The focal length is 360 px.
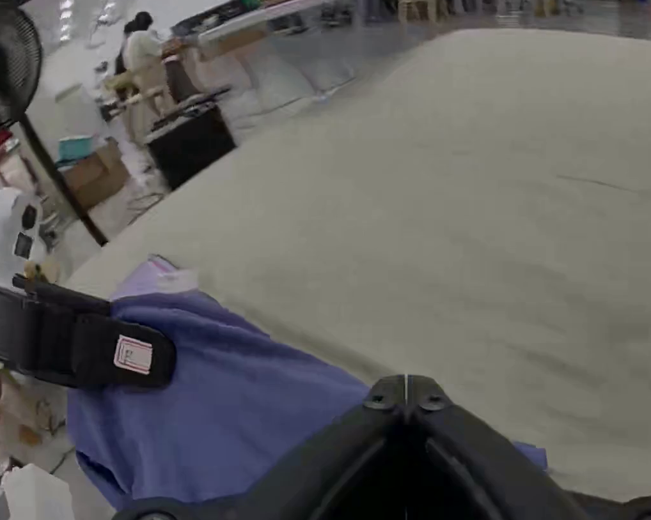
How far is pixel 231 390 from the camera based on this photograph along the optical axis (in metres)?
0.266

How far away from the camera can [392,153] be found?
0.502 metres

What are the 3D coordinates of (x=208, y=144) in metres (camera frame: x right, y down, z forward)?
(-0.538, -0.499, 1.539)

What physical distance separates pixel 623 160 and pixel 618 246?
168 millimetres

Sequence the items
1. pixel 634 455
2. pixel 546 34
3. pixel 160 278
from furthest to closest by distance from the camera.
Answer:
1. pixel 546 34
2. pixel 160 278
3. pixel 634 455

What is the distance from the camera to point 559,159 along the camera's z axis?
1.223 ft

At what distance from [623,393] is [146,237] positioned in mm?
634

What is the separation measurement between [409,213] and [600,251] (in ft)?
0.674

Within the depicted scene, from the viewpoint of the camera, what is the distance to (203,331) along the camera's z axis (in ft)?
0.964

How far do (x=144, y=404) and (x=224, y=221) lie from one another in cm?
29.7

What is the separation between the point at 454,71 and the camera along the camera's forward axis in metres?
0.722

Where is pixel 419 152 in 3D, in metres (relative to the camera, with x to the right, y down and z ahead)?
(0.130, -0.151, 0.484)

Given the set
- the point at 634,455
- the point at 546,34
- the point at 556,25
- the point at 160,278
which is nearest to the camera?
the point at 634,455

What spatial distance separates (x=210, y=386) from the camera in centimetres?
27.2

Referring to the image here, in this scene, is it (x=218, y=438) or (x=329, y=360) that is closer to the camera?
(x=218, y=438)

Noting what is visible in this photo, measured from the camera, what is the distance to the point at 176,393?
271 millimetres

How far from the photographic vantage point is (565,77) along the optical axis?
0.554m

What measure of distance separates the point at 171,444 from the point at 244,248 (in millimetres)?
291

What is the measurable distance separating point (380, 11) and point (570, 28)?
3264 millimetres

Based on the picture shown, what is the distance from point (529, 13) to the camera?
3.270 meters

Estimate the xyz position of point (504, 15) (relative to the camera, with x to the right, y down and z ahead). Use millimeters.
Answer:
(2173, -3148, 3530)

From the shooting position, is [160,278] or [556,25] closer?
[160,278]

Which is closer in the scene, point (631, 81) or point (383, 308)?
point (383, 308)
